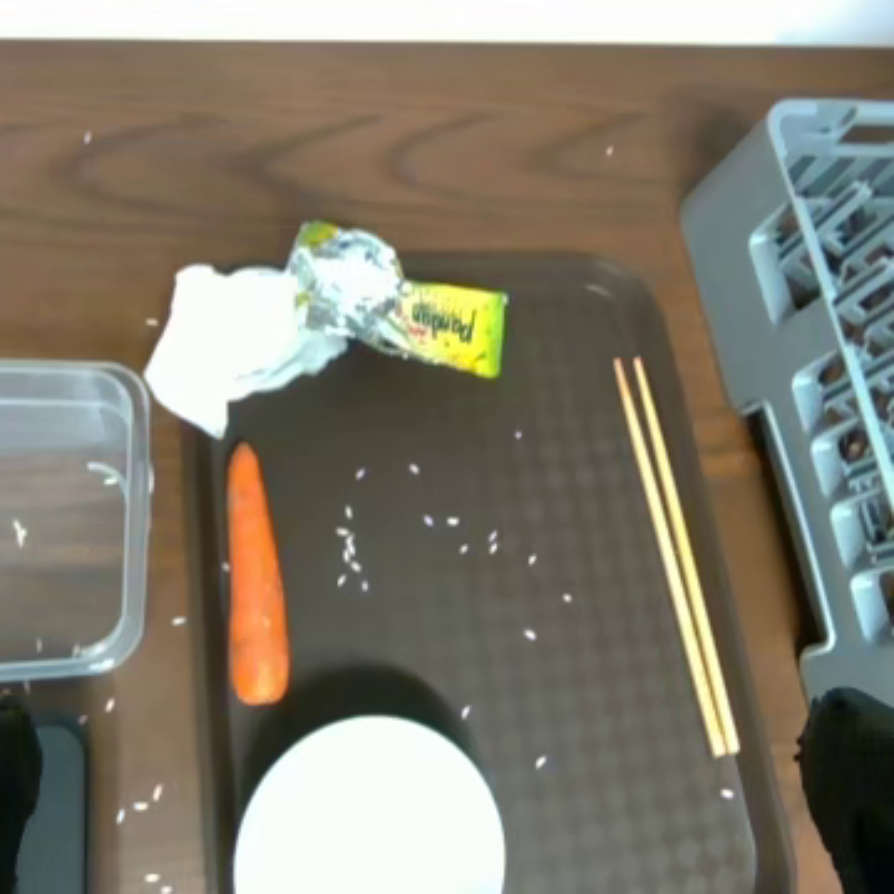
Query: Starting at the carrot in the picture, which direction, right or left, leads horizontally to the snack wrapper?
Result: right
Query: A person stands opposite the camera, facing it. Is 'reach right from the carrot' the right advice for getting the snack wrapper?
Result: no
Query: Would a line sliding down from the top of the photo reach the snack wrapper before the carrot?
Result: yes
